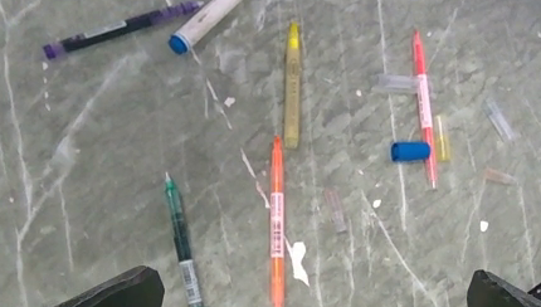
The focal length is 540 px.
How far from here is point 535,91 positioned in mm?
518

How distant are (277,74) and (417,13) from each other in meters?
0.154

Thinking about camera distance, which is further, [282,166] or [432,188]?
[432,188]

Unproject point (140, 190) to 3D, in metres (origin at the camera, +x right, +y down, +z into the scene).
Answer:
(-0.090, 0.027, 0.393)

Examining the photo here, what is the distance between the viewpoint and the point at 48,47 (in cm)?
39.8

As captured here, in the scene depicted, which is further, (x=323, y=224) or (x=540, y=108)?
(x=540, y=108)

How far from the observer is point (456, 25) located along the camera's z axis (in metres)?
0.511

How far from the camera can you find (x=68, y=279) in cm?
36.5

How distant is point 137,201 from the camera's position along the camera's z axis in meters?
0.391

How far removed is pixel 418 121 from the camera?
47.1 cm

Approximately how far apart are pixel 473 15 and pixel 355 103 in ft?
0.544

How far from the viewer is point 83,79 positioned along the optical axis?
405 millimetres

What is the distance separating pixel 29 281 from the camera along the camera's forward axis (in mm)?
359

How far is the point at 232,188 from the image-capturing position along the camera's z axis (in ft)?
1.349

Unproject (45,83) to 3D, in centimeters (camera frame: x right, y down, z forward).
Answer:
(-15.2, -4.6, 39.8)

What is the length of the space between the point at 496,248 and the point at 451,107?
5.25 inches

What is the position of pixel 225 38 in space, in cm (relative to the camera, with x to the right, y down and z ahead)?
(-3.3, -8.9, 44.4)

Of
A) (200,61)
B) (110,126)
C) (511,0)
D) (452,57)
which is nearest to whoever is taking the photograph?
(110,126)

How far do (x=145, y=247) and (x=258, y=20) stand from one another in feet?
0.660

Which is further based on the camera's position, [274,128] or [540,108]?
[540,108]

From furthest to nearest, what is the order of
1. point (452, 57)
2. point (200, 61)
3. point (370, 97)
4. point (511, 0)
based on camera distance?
point (511, 0), point (452, 57), point (370, 97), point (200, 61)

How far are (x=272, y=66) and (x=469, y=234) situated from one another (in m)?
0.221

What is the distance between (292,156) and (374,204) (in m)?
0.078
